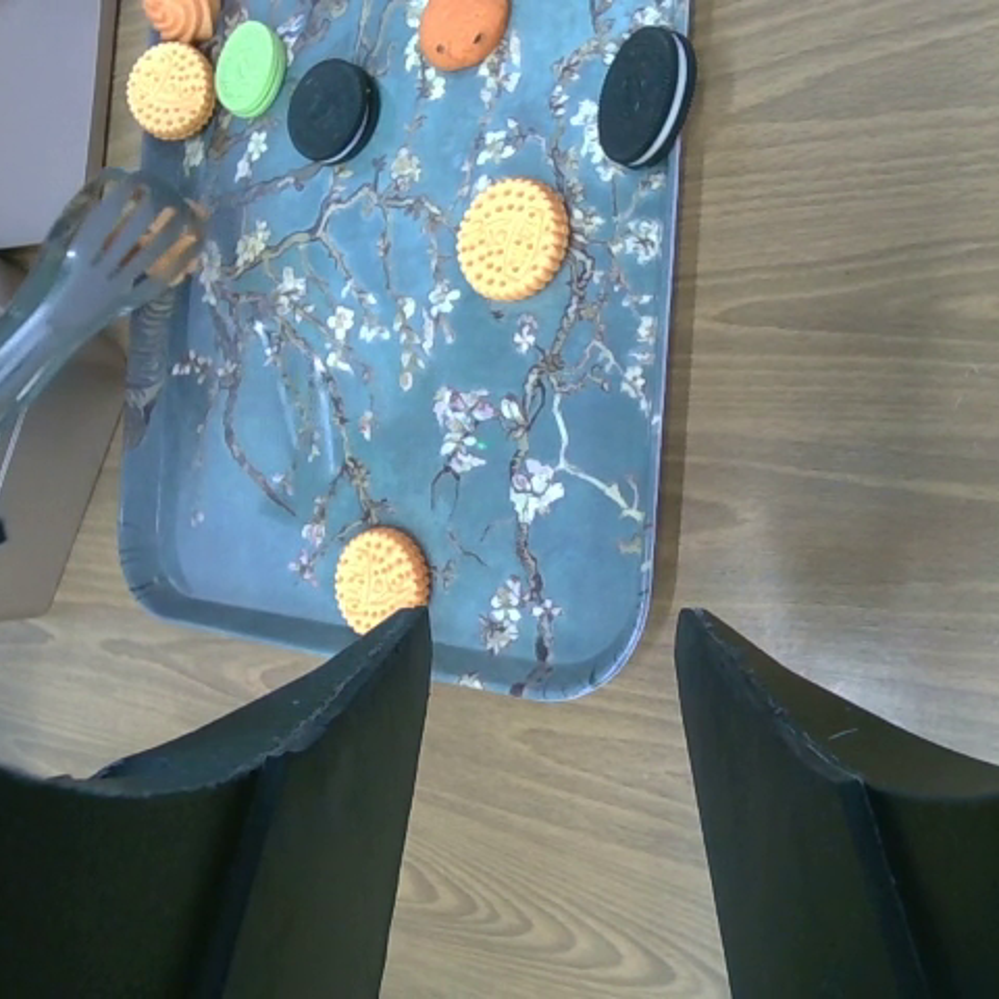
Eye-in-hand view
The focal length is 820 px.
Measuring in pixels up from the bottom edge of the photo, is the black cookie at (x=654, y=71) at a greater height than the orange cookie at (x=381, y=567)?
Answer: Yes.
After rotating the image 360 degrees, does the black cookie at (x=654, y=71) appear to the left of the orange cookie at (x=381, y=567)?
Answer: No.
A person stands across from the camera looking straight at it. To that person, is the orange cookie at (x=381, y=567) on the left or right side of the black cookie at (x=654, y=71)?
Answer: Right.
